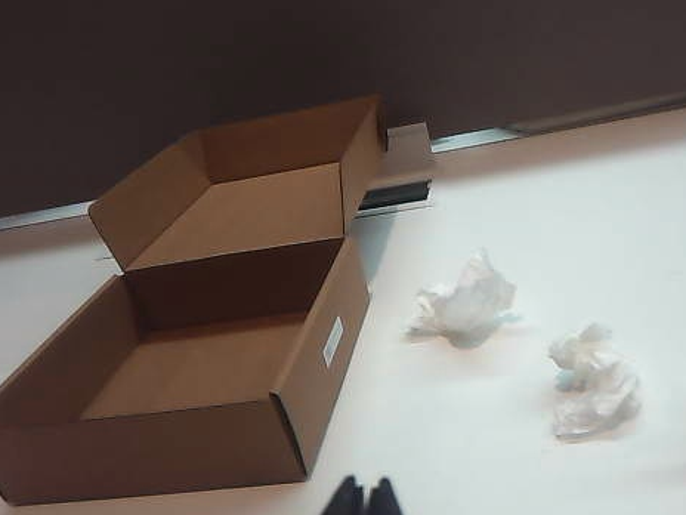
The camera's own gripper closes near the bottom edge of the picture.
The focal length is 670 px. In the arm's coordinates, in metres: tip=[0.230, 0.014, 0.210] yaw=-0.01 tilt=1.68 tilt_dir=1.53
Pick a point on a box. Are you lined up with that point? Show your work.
Box: pixel (194, 378)
Going straight down, the gripper lands: below the picture
Gap right in the picture ~ -0.216 m
Gap up in the picture ~ 0.336 m
Picture right, in the arm's axes = (cos(yaw), sin(yaw)) = (cos(-0.01), sin(-0.01)) = (1.000, -0.010)
Picture up, in the arm's axes = (-sin(yaw), cos(yaw)) = (0.010, 1.000)
Move = gap right * picture right + gap up * picture up = -0.216 * (1.000, -0.010) + 0.336 * (0.010, 1.000) = (-0.213, 0.338) m
Target = tip + move = (0.230, 0.014) + (-0.213, 0.338) = (0.017, 0.352) m
Distance to move = sqrt((-0.213)**2 + 0.338**2) = 0.400 m
Lined up (within 0.02 m)? 0.400 >= 0.02, so no
